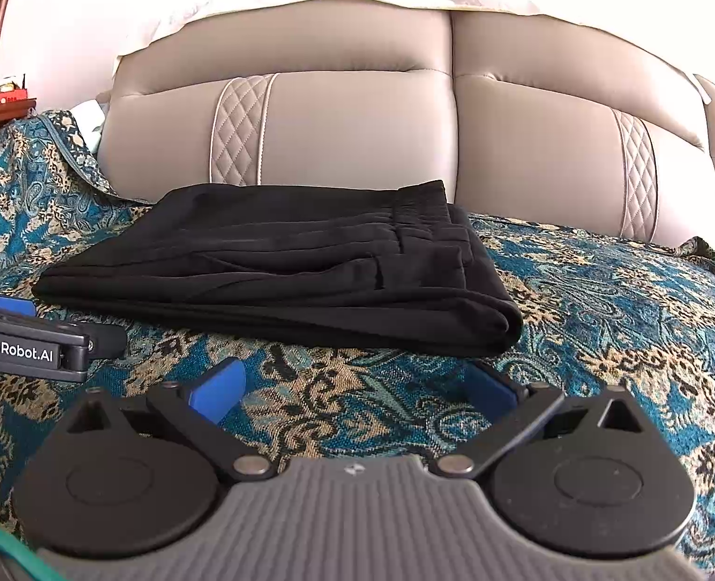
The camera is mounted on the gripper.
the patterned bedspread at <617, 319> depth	19.3 centimetres
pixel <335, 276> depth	18.1 centimetres
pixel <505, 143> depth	46.7 centimetres
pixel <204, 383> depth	9.4 centimetres
